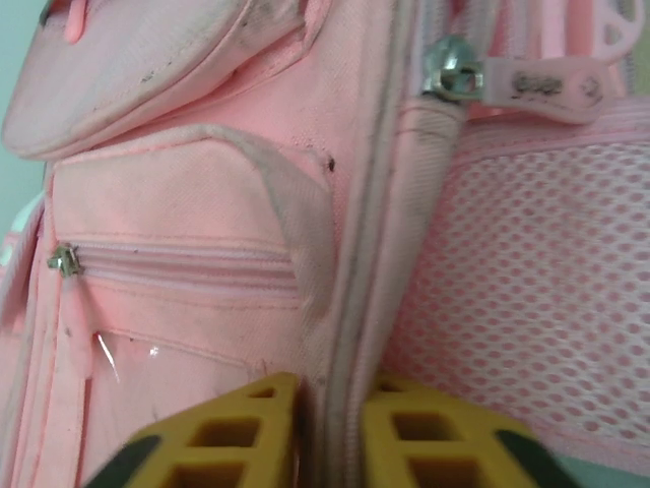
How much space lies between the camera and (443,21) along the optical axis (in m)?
0.073

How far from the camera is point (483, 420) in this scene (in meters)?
0.067

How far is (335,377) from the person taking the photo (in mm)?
75

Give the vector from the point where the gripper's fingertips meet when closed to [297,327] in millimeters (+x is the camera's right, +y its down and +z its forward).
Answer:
(-8, -15, 2)

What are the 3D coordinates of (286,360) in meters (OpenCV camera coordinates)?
(-0.008, 0.028, 0.096)

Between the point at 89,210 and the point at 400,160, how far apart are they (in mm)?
111

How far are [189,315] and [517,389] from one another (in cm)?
8.7

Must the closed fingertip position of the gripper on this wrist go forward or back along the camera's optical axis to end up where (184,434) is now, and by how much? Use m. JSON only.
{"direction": "back", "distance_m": 0.028}

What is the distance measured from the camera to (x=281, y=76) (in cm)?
11.4

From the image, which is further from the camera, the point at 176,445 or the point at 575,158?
the point at 575,158

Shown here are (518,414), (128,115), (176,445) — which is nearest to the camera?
(176,445)

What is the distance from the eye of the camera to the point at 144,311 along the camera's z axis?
0.128 metres

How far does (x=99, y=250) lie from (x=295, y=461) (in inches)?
3.90

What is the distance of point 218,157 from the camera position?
0.097 m

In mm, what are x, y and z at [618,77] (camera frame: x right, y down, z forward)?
(65, -36, 87)

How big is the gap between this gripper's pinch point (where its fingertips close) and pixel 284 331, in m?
0.017

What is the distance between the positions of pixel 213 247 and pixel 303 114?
0.041m

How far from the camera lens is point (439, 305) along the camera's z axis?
0.095 m

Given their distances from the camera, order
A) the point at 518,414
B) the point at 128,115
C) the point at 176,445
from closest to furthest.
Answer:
the point at 176,445, the point at 518,414, the point at 128,115

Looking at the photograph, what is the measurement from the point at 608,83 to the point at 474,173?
3.2 cm

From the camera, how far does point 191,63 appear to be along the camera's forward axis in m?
0.117

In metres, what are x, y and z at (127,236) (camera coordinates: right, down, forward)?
(-0.060, -0.002, 0.122)

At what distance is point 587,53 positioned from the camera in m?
0.088

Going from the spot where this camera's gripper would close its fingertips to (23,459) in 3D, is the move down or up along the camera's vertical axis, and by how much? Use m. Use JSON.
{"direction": "down", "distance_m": 0.056}

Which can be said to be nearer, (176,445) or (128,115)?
(176,445)

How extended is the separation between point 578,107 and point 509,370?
5.8 cm
